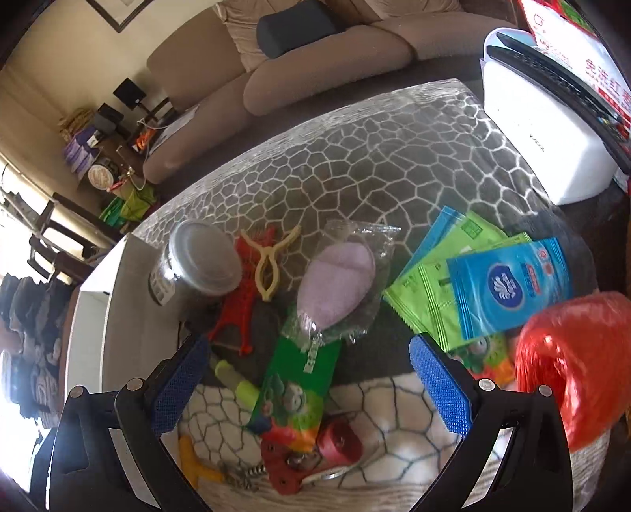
How far away does the green snack packet at pixel (x=300, y=378) sit from the point where this was shot, in centimeters? Round it.

17 cm

Please report the distance between the lens and the spot at pixel (x=270, y=264). Report lengths in centimeters. Round it.

25 cm

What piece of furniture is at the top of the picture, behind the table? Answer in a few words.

A brown sofa

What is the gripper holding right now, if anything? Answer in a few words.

Nothing, it's empty

If I'm looking through this camera, how far away is the spot at pixel (x=241, y=295), in centimeters? Round it.

25 cm

Is the spot at (x=378, y=118) in front of the spot at (x=271, y=403), as seen from the camera? True or false?

false

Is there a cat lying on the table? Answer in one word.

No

